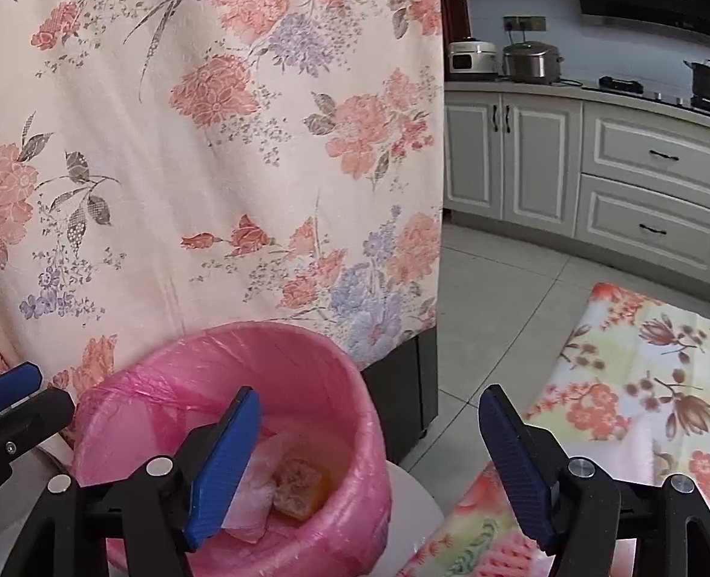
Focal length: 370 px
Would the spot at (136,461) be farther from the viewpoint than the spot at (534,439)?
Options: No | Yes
Yes

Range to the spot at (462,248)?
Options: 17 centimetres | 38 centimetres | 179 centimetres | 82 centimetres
179 centimetres

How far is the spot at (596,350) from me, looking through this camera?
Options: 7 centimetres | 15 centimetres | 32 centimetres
32 centimetres

